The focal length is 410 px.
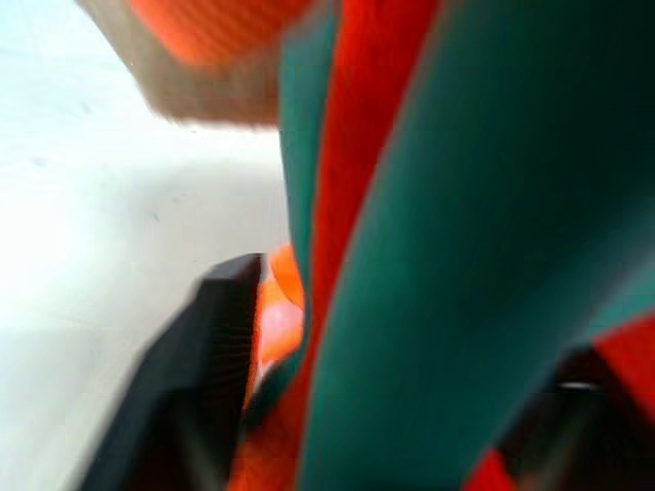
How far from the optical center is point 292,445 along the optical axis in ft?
0.235

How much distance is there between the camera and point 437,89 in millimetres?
55

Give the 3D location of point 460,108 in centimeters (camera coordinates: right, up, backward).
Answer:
(1.9, 1.9, -5.6)

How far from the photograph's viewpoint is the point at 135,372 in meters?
0.064

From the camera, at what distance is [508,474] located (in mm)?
73

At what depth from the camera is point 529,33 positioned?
5.0 cm

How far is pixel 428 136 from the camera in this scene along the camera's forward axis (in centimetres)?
5.6

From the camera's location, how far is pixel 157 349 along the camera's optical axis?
2.61 inches

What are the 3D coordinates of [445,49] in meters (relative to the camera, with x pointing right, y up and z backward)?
(0.017, 0.027, -0.055)

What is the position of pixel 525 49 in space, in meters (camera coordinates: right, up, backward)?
(0.026, 0.025, -0.051)

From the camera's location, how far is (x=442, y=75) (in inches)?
2.18

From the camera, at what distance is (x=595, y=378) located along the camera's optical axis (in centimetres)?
6.4
